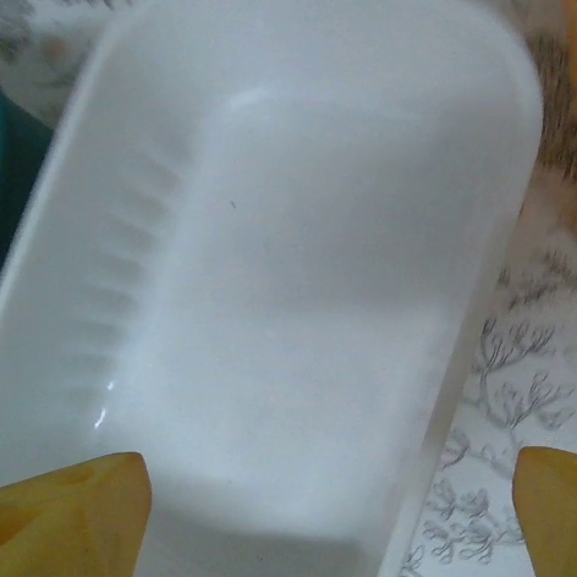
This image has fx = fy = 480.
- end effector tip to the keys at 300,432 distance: Keys not visible.
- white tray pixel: 298,269
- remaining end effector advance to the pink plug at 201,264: No pink plug visible.
